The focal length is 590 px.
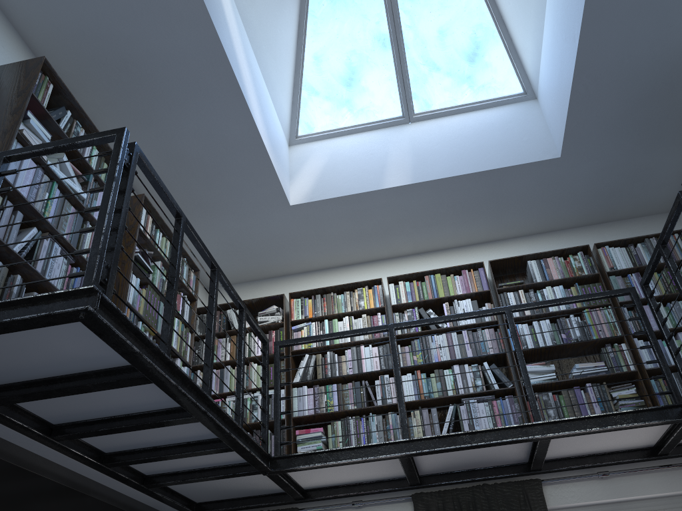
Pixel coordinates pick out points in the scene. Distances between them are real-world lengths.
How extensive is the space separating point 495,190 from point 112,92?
3.08 metres

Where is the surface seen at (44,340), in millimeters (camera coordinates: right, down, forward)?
(-1183, 436, 2354)

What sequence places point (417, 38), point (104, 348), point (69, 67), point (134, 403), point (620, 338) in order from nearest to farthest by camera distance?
point (104, 348) < point (134, 403) < point (69, 67) < point (620, 338) < point (417, 38)

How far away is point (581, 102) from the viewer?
14.0ft

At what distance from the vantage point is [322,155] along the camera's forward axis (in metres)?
5.22

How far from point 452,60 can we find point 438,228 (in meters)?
1.47

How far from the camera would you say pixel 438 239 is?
18.0ft

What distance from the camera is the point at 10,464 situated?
301cm

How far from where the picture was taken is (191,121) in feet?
13.6

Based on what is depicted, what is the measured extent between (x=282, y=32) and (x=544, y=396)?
3.48 meters

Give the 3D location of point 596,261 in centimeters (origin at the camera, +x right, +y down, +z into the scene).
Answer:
(220, 26, 507)

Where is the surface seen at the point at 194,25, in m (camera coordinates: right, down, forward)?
(-0.88, -1.24, 3.54)

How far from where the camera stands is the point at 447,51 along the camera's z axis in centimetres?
500

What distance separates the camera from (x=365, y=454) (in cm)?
377

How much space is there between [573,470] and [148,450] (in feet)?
9.83

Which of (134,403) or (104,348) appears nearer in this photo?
(104,348)

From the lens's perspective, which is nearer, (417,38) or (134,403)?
(134,403)

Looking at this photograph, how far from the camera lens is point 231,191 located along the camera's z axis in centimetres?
476

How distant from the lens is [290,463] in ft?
12.6

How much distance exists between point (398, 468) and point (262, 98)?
294cm

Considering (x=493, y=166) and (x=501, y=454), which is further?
(x=493, y=166)

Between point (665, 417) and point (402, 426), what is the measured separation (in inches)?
62.4

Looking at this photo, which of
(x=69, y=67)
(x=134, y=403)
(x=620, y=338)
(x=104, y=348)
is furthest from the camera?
(x=620, y=338)
